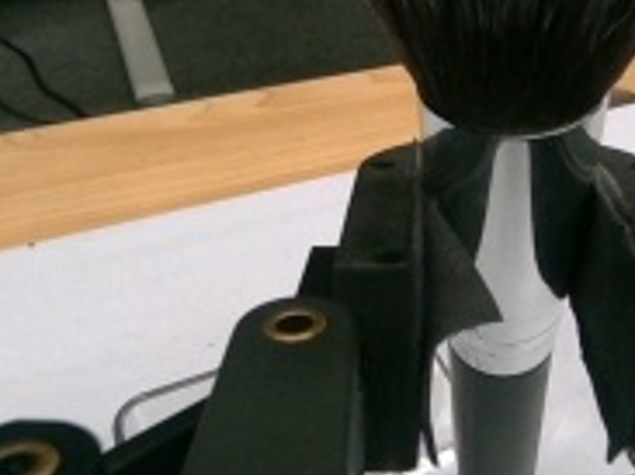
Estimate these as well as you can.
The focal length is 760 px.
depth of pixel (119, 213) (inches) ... 15.0
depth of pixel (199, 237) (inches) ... 13.7
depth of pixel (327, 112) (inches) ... 17.3
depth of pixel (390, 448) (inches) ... 3.2
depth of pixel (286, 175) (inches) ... 15.9
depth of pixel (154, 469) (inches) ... 2.7
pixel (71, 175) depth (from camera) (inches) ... 15.6
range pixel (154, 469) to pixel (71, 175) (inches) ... 13.7
